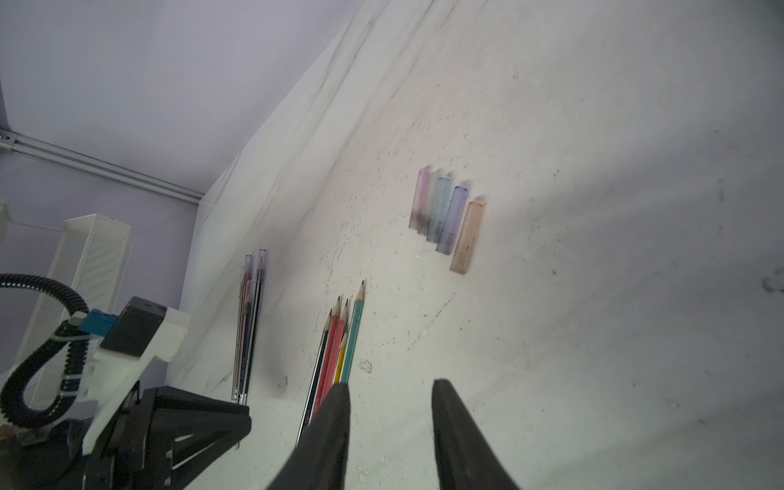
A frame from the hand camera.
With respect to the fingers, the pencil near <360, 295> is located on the left.
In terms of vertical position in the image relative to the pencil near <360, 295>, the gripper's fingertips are further down.
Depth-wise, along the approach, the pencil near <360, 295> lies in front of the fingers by 13.8 centimeters.
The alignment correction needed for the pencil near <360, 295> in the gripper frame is 2.5 centimeters to the left and 6.4 centimeters down.
